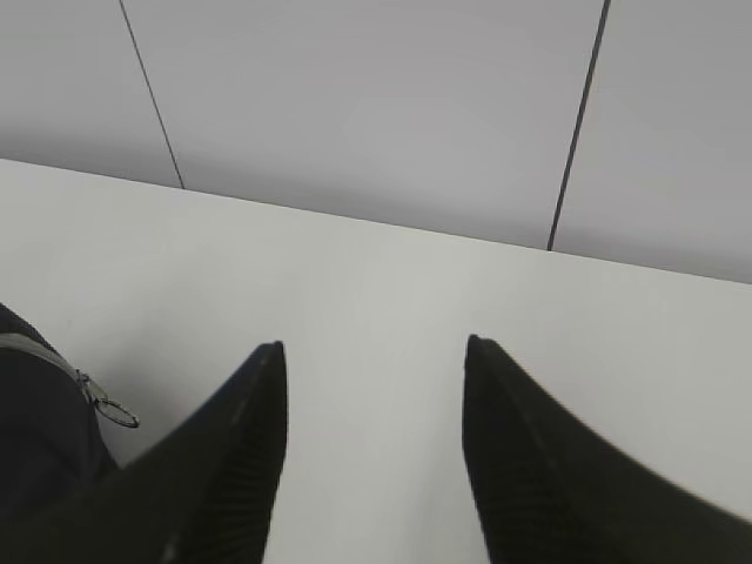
Question: My fingers vs the lunch bag at (35, 411): how far apart, left to right? Report lengths in centimeters.
Answer: left 14.5cm

Question: If the hand keeps moving straight where it points, how far until the fingertips are level with the lunch bag at (35, 411)? Report lengths in centimeters.
Answer: ~10.6cm

